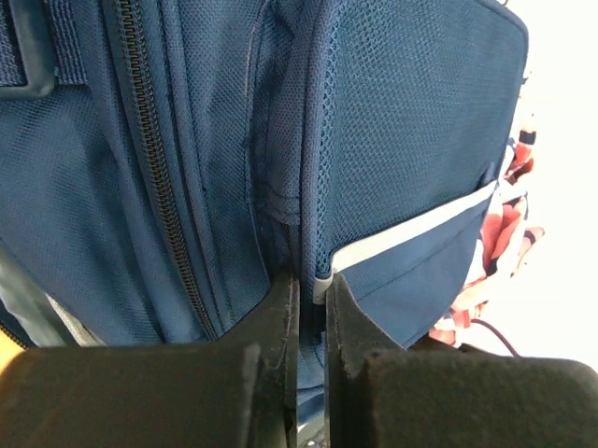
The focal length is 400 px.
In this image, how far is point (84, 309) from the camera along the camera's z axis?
5.67 inches

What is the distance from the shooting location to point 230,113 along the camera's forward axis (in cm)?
11.8

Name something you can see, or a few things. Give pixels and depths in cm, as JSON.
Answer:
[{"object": "long zipper", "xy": [157, 177], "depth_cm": 11.9}]

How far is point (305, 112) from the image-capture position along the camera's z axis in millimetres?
113

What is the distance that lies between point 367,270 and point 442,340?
0.409 m

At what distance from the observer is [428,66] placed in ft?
0.509

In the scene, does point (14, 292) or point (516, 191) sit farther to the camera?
point (516, 191)

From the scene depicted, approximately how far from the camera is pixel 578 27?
1.720 ft

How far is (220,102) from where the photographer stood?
115mm

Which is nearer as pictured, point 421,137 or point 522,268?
point 421,137

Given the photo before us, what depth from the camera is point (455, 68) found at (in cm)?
17.4

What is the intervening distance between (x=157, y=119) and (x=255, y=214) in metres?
0.040

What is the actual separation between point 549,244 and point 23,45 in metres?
0.714

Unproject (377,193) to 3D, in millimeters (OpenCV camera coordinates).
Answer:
(31, -12, 157)

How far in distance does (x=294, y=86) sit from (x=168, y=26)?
1.39 inches

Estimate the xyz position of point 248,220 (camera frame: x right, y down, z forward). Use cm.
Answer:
(-1.6, -0.1, 13.0)

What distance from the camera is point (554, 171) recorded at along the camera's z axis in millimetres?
598

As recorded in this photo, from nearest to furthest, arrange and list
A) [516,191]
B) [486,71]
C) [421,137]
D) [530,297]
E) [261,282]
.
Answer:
[261,282] → [421,137] → [486,71] → [516,191] → [530,297]
